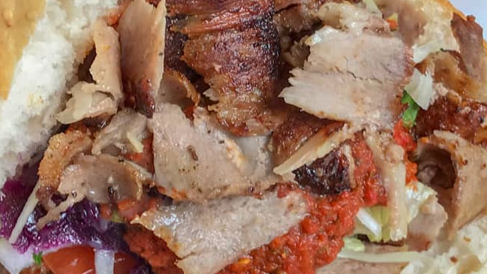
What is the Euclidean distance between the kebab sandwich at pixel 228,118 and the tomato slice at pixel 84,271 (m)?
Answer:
0.059 m
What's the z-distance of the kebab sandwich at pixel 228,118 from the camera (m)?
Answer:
0.329 m
